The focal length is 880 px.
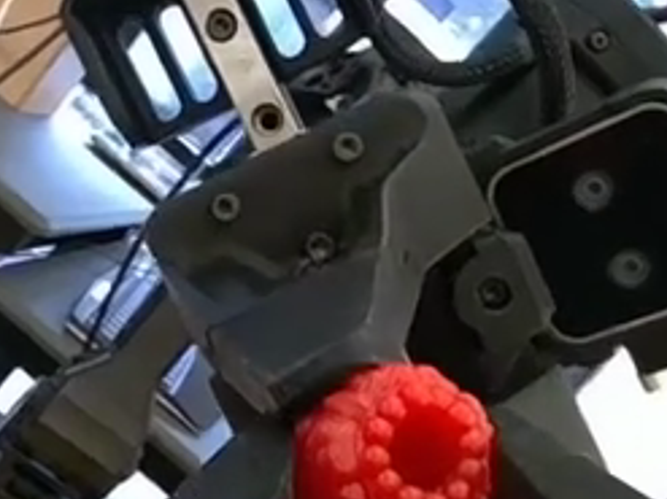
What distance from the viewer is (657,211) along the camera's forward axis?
0.20 meters

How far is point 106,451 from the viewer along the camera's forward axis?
1.818 ft

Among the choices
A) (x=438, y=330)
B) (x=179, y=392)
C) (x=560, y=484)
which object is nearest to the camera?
(x=560, y=484)

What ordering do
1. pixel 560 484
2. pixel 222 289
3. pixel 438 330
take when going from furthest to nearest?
1. pixel 438 330
2. pixel 222 289
3. pixel 560 484

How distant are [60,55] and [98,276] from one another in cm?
28.4

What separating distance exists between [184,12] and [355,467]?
0.380 ft

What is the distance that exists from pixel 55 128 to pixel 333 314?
1.13m

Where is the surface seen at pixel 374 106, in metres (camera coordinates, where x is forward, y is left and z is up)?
(0.172, -0.008, 0.028)

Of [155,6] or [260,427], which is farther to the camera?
[155,6]

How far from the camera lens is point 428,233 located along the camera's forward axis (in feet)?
0.55

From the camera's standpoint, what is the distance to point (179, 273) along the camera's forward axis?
0.548 feet

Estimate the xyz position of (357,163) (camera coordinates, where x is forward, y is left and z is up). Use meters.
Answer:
(0.167, -0.004, 0.016)

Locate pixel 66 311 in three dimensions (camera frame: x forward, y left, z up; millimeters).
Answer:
(902, 281, -66)

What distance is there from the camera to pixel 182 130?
189 mm

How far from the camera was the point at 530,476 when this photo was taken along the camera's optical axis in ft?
0.27

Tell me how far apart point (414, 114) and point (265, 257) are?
3.9cm

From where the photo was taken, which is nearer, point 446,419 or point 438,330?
point 446,419

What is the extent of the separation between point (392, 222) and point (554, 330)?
61 millimetres

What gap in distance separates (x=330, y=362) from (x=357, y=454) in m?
0.03

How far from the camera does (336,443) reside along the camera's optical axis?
9.5 cm

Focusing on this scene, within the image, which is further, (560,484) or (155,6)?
(155,6)

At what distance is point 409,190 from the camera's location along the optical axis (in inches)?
6.52

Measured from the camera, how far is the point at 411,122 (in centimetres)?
16.9
